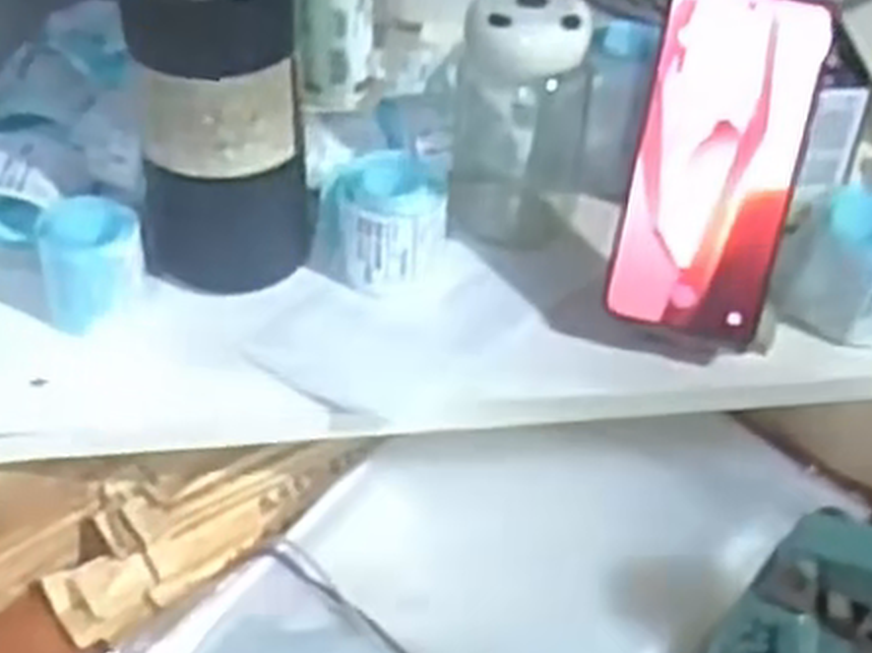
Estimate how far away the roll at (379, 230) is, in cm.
68.1
